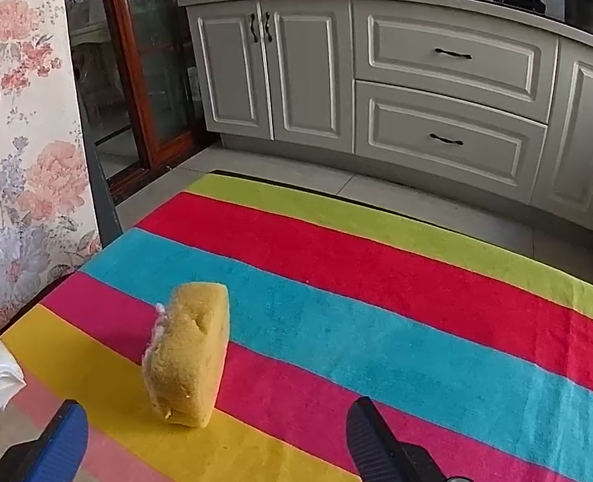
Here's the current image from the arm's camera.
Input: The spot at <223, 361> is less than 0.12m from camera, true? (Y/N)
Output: N
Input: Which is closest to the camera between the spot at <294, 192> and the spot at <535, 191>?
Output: It's the spot at <294, 192>.
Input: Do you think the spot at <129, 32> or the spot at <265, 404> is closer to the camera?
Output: I'd say the spot at <265, 404>.
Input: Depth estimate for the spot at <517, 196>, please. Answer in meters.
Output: The spot at <517, 196> sits about 1.40m away.
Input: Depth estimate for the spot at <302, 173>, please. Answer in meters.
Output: I'd estimate 1.78m.
